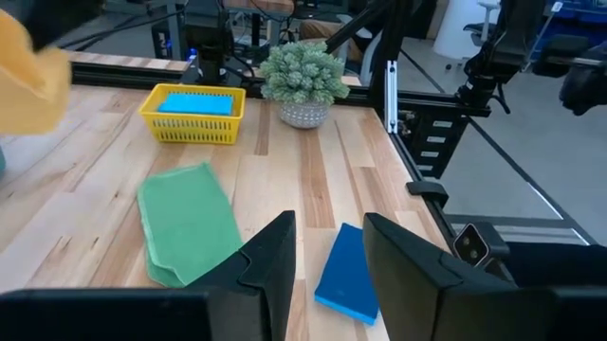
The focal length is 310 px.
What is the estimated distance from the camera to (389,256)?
0.08 metres

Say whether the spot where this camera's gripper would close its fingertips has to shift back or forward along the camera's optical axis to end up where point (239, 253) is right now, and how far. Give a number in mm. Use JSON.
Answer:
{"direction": "back", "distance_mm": 37}

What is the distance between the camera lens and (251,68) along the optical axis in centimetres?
73.1

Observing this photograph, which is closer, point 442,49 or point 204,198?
point 204,198

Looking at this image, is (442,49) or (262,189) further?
(442,49)

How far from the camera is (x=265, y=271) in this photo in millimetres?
63

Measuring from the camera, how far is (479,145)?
2.71 m

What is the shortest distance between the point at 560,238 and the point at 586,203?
1.928ft

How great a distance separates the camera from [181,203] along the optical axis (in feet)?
1.33

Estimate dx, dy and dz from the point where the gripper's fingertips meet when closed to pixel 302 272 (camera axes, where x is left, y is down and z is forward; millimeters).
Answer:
(14, 91, 235)

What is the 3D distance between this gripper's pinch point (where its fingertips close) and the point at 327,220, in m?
0.31

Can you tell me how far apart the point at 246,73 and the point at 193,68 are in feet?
0.38

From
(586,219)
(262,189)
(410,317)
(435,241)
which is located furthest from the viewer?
(586,219)

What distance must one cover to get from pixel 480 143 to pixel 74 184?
3010 millimetres

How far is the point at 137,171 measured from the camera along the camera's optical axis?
17.68 inches

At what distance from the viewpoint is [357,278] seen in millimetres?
334

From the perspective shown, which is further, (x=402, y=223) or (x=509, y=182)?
(x=509, y=182)

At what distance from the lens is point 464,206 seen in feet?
6.49

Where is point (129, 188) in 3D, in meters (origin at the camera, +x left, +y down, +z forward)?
(0.241, 0.020, 0.418)

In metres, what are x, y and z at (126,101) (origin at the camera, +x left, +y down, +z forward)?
(0.363, -0.148, 0.619)

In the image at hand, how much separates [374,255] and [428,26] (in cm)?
566.7

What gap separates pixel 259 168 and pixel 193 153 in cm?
11.2

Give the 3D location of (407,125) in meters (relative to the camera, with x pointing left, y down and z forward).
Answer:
(-0.255, -0.123, 0.770)

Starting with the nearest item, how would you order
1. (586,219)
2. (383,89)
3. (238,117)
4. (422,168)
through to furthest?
1. (238,117)
2. (383,89)
3. (422,168)
4. (586,219)

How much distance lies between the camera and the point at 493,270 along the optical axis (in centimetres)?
33.8

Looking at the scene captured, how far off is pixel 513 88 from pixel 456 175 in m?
2.75

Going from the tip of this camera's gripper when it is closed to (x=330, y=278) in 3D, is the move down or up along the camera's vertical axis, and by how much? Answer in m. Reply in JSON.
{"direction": "down", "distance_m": 0.093}
